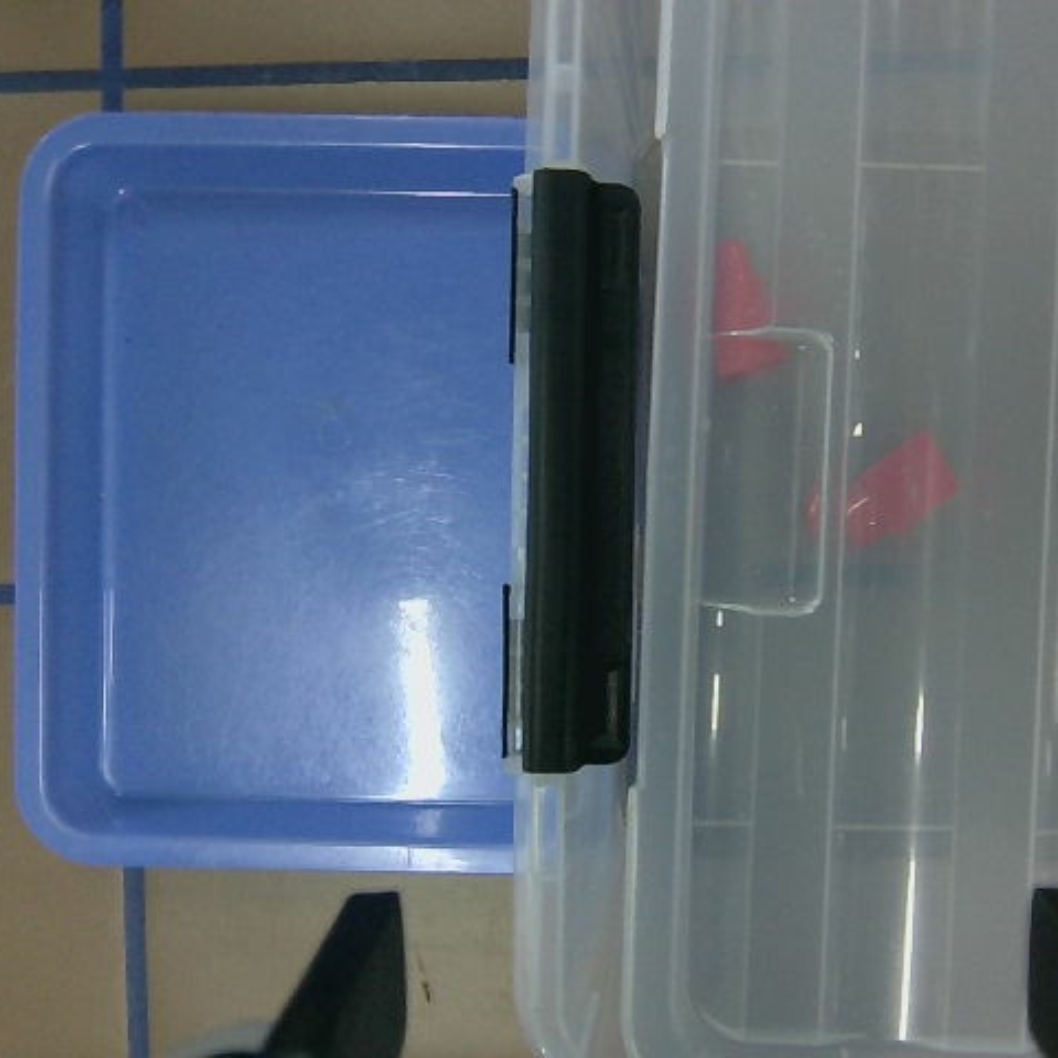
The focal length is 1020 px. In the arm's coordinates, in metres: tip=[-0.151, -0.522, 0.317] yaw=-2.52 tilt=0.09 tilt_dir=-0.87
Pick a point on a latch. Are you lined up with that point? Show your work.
Latch: pixel (571, 461)
Where the gripper would land: (675, 645)
Error right in the image: about -0.033 m
Error up in the image: about 0.077 m
Image right, in the arm's axes = (cos(yaw), sin(yaw)) = (cos(-2.52), sin(-2.52)) = (-0.813, -0.582)
Image up, in the arm's axes = (-sin(yaw), cos(yaw)) = (0.582, -0.813)
Move = error right * image right + error up * image up = -0.033 * (-0.813, -0.582) + 0.077 * (0.582, -0.813) = (0.072, -0.043) m
Goal = tip + move = (-0.151, -0.522) + (0.072, -0.043) = (-0.079, -0.565) m
Length of the move = sqrt(0.072^2 + (-0.043)^2) = 0.084 m
Lined up (within 0.02 m)? 0.084 >= 0.02, so no
